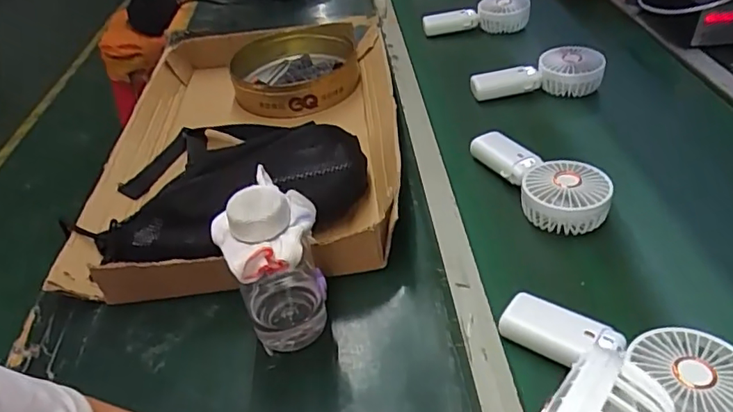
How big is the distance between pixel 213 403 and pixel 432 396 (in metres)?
0.176

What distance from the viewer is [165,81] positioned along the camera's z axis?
79.4 centimetres

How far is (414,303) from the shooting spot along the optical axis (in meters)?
0.488

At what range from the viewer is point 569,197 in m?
0.544

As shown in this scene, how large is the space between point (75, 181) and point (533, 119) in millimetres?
1542

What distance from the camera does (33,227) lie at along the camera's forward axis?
1.722 metres

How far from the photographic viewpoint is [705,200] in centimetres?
65.8

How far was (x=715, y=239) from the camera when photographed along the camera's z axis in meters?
0.627

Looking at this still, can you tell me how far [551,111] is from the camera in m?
0.744

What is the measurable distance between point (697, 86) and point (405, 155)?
1.462 ft

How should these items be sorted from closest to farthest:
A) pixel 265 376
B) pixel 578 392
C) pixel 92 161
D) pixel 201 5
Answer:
1. pixel 578 392
2. pixel 265 376
3. pixel 201 5
4. pixel 92 161

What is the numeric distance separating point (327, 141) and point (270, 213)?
23.5 cm

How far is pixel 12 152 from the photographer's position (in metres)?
1.760

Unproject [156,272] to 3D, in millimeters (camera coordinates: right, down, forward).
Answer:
(-187, 59, 479)

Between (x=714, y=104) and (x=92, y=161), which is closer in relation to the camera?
(x=714, y=104)

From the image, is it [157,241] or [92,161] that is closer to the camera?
[157,241]

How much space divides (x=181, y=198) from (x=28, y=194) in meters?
1.517

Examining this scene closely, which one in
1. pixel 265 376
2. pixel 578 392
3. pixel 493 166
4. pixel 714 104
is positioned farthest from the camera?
pixel 714 104

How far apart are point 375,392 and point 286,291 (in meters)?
0.114

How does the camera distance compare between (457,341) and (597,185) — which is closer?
(457,341)

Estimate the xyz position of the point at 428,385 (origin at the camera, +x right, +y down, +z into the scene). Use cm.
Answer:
(4.8, 13.9, 41.7)

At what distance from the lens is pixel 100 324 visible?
1.625 ft

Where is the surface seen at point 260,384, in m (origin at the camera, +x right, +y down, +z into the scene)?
(-0.087, 0.147, 0.443)
